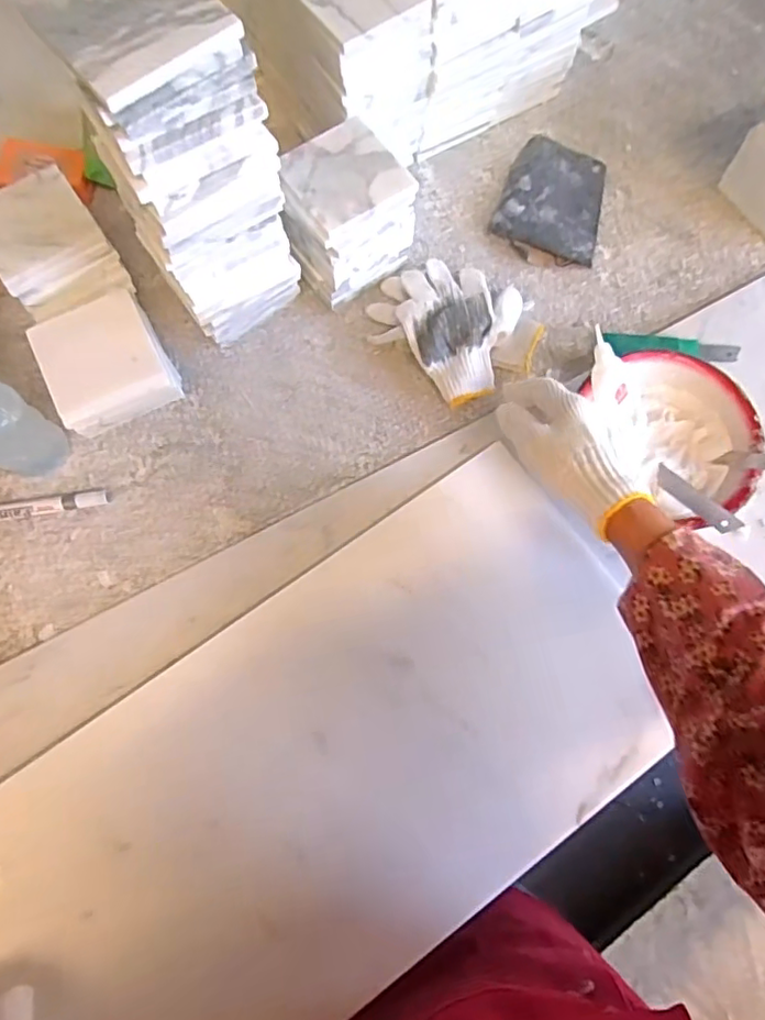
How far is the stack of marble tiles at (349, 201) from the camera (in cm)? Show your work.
Endpoints: (311, 139), (386, 276)
Actual span ~ 15.9 cm
Span in the image = sqrt((386 - 311)**2 + (276 - 139)**2) = 156 px
Focal length ~ 620 px
Distance from the camera = focal length * actual span / span in the image = 620 * 15.9 / 156 = 63.2 cm
